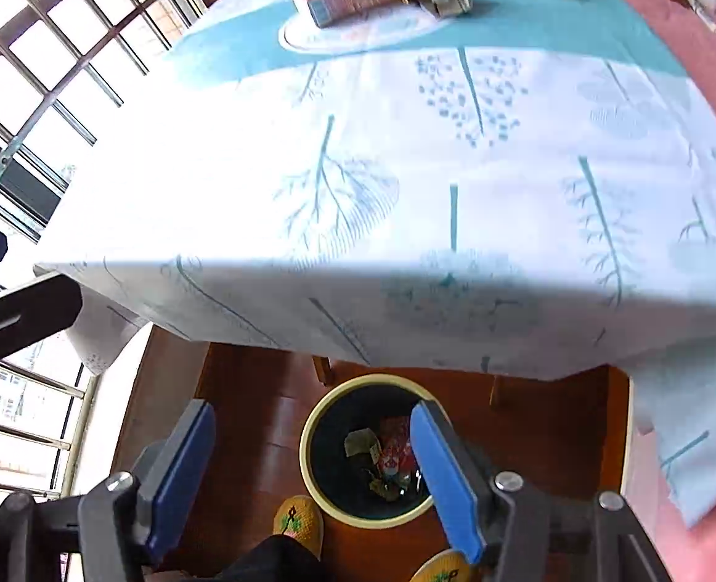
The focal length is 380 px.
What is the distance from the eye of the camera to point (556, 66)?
224 millimetres

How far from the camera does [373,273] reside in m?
0.184

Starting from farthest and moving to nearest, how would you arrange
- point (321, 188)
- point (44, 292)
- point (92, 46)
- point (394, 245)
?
point (92, 46) → point (321, 188) → point (394, 245) → point (44, 292)

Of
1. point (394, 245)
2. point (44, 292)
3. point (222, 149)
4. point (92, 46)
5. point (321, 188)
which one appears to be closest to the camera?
point (44, 292)

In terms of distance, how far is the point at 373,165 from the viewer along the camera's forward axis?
0.216 meters

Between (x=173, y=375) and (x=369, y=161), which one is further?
(x=173, y=375)

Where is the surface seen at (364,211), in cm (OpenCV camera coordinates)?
(0.4, -4.3, 20.1)

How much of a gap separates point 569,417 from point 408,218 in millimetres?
705

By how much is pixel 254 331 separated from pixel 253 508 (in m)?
0.672

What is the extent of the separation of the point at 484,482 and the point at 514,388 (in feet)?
2.434

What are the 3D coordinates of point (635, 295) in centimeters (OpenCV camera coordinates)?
(13.4, 0.0, 14.4)

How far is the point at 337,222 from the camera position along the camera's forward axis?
0.201m

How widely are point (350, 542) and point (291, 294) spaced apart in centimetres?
69.6

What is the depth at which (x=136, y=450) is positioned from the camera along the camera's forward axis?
0.604m

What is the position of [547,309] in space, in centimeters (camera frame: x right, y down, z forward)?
(9.3, 0.8, 16.8)

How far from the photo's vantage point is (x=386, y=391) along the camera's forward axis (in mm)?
600

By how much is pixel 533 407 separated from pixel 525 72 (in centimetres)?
66.9

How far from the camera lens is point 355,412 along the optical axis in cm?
64.6

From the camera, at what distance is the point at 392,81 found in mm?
252

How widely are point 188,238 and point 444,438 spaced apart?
0.670 ft

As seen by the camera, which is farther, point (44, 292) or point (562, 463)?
point (562, 463)

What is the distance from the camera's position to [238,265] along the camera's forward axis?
20.8 cm

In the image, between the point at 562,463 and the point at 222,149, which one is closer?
the point at 222,149
